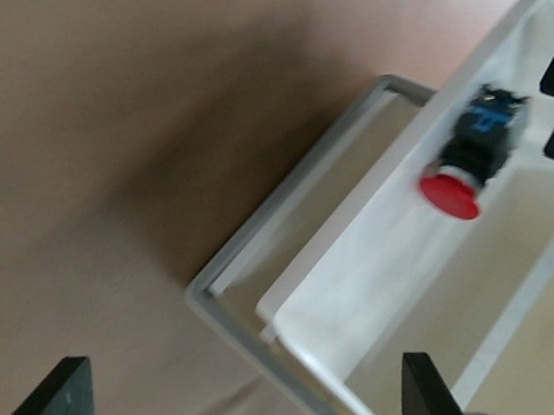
Query: left or right to line up w/ the red button? Reply in plain English.
Result: Right for the red button.
Query: How far must I push the gripper forward so the fingertips line up with the red button? A rough figure will do. Reply in plain English.
Result: 177 mm in the pointing direction.
Query: To aim the TCP right at the red button, is that up or down in the image? Reply in plain English.
Result: Up, in the image.
